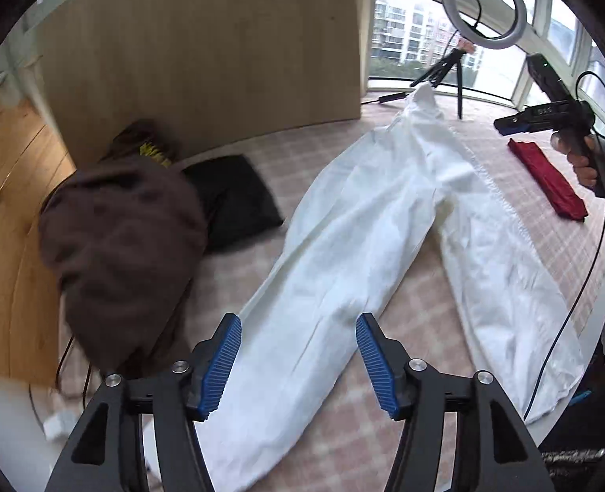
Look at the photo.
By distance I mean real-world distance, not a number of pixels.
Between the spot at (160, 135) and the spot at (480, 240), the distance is five hundred fourteen millimetres.
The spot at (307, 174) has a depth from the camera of three hundred forty-two millimetres.
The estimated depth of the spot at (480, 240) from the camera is two hundred fifty-one millimetres.
